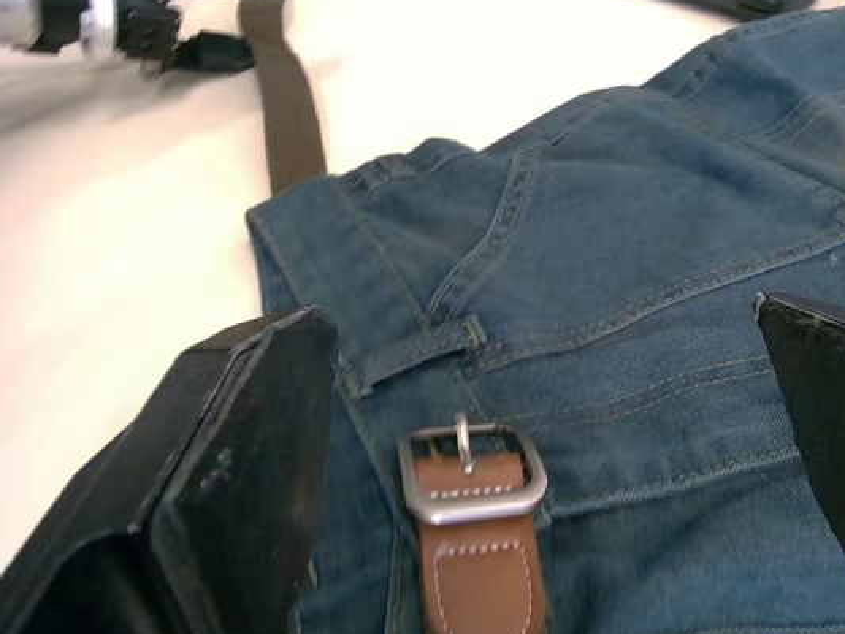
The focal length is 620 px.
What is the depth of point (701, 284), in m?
0.252
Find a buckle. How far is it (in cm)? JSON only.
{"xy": [435, 511], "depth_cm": 17.2}
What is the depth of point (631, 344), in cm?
23.3
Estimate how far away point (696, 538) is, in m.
0.176
